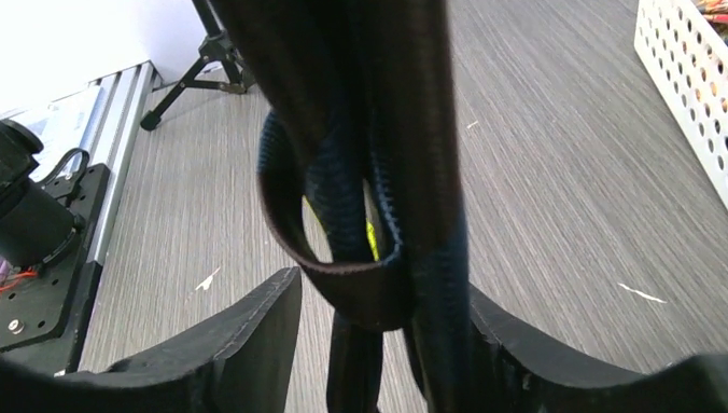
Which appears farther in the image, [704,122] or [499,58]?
[499,58]

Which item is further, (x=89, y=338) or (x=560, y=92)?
(x=560, y=92)

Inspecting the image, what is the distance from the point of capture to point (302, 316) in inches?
12.26

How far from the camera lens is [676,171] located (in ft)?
0.99

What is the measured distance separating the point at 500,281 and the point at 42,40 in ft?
2.10

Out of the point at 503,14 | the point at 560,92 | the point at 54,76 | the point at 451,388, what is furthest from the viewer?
the point at 54,76

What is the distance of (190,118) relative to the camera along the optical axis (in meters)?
0.52

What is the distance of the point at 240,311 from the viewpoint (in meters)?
0.10

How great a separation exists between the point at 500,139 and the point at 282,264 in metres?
0.20

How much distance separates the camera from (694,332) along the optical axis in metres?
0.24

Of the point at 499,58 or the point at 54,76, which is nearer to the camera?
the point at 499,58

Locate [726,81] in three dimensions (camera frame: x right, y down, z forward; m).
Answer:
(0.198, -0.068, 0.250)

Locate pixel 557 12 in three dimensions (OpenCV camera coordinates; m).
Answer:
(0.191, -0.191, 0.459)

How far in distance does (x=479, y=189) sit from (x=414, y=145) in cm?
29.1

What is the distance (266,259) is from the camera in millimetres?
355

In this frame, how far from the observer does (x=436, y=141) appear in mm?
61

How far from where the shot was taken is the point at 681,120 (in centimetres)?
31.7

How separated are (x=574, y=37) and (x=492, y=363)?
425 millimetres

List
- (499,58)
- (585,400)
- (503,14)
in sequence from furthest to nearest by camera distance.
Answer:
1. (503,14)
2. (499,58)
3. (585,400)

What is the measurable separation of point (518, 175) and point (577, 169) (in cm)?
4.1

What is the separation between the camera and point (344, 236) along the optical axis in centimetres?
7.5

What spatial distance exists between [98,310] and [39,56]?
0.43 m

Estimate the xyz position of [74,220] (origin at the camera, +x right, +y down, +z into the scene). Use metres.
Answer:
(-0.259, 0.013, 0.421)
